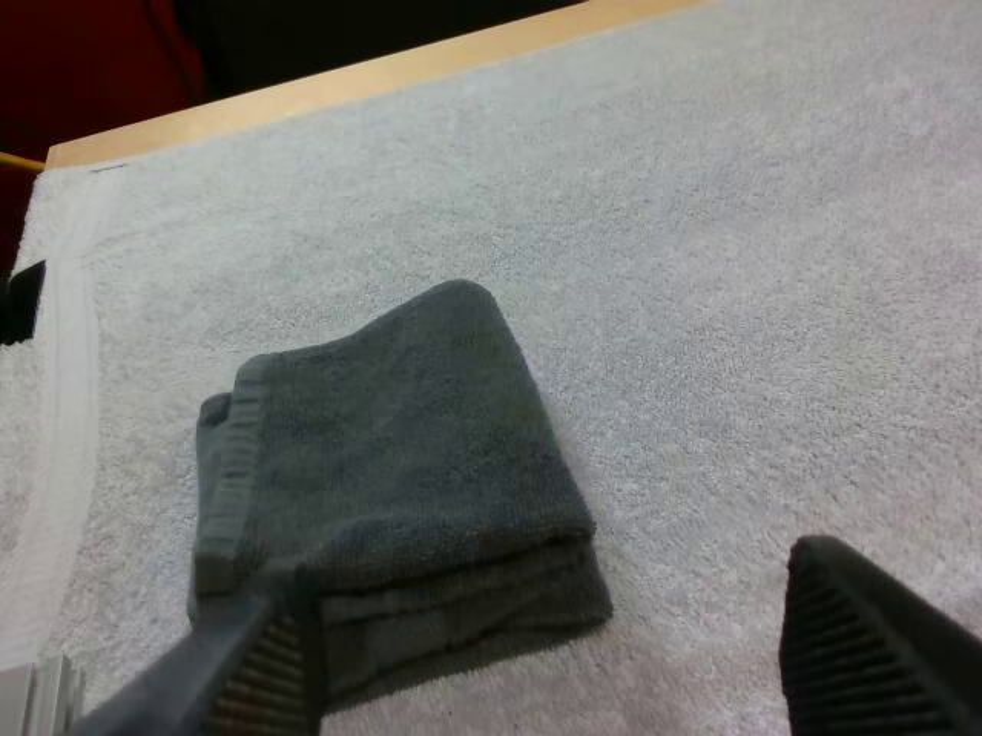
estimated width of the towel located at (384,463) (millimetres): 138
